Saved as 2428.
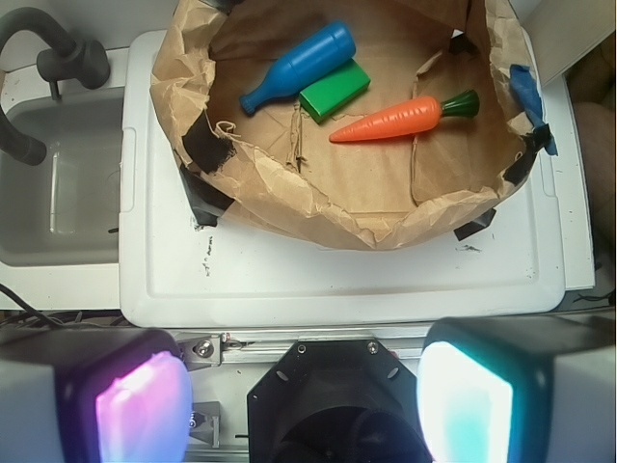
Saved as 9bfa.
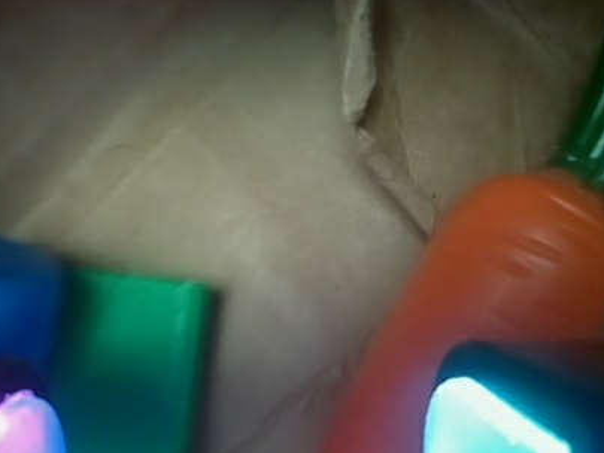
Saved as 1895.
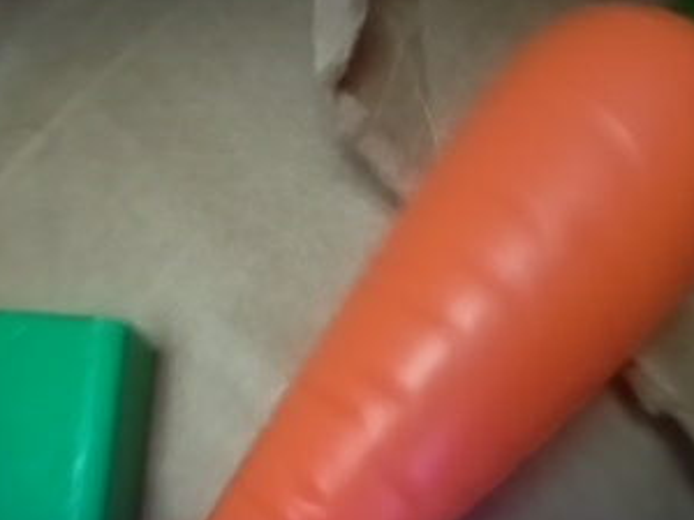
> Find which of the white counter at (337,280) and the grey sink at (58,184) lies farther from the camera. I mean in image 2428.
grey sink
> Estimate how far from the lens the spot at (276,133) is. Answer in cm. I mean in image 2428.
29.2
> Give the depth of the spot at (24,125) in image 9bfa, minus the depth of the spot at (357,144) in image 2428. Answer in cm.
-18.8
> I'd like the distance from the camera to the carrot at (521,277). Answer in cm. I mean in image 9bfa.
8.2
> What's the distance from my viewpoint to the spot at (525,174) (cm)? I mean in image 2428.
16.6
